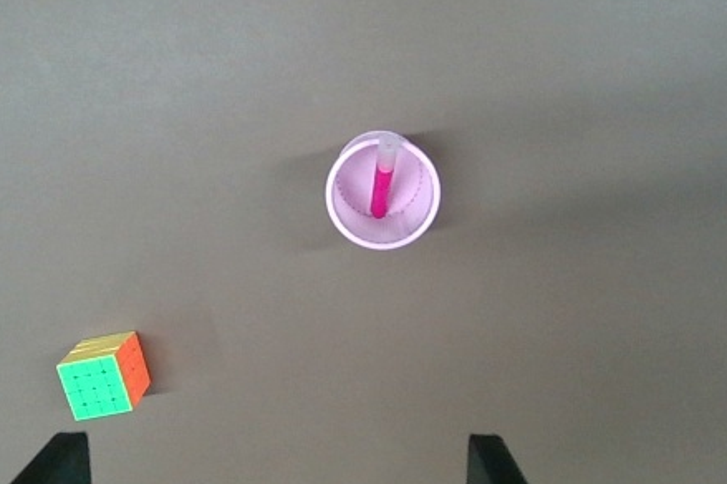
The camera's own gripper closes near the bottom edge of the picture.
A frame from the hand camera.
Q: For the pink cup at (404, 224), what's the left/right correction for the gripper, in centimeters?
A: It's 8.4 centimeters to the right.
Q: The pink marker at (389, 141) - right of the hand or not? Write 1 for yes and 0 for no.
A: 1
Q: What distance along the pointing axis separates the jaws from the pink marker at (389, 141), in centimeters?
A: That'd be 33.5 centimeters.
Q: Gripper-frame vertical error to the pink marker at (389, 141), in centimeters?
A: It's 10.1 centimeters up.
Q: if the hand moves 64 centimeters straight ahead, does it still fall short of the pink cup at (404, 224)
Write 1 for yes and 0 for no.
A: 0
